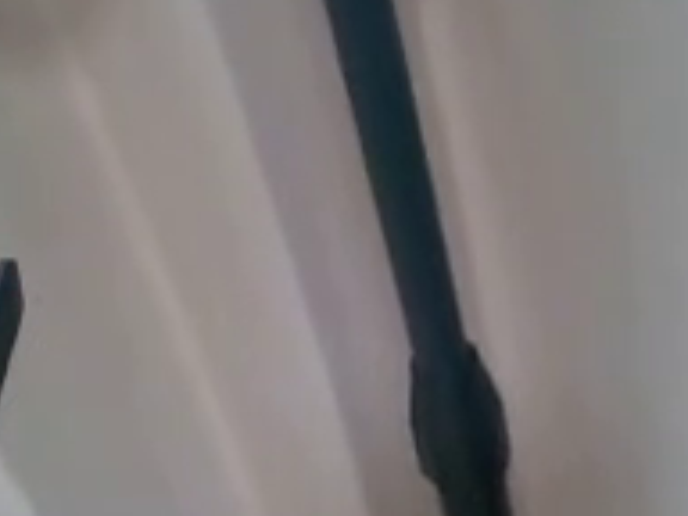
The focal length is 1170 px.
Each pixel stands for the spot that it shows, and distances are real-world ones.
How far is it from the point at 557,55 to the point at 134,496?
0.323 metres

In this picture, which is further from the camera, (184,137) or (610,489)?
(610,489)

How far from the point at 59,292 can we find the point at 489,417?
251 millimetres

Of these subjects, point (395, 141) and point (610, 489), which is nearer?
point (395, 141)

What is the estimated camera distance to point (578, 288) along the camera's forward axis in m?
0.600

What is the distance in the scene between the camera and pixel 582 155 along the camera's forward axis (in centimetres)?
55.4

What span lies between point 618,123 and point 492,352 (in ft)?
0.553

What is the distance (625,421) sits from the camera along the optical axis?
0.642m

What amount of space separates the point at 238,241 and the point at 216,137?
0.057 metres

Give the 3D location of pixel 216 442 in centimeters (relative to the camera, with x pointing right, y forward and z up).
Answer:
(-7.3, 65.6, -10.3)

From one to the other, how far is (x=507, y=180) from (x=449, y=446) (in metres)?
0.204

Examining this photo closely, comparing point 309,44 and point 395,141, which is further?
point 309,44

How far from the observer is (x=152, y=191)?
1.845 ft

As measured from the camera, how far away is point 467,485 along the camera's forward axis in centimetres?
42.0

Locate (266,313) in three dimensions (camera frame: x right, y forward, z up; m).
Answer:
(-0.039, 0.575, -0.027)

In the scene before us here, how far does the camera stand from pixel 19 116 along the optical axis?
20.75 inches

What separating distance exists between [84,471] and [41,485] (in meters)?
0.024

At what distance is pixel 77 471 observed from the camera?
611 mm

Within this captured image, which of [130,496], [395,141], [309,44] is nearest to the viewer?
[395,141]

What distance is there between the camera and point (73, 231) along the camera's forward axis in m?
0.562

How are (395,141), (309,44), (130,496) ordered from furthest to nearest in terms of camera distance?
(130,496), (309,44), (395,141)

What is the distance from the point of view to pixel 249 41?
1.599 feet

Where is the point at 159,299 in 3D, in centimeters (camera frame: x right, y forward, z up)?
(-9.5, 60.0, -2.1)
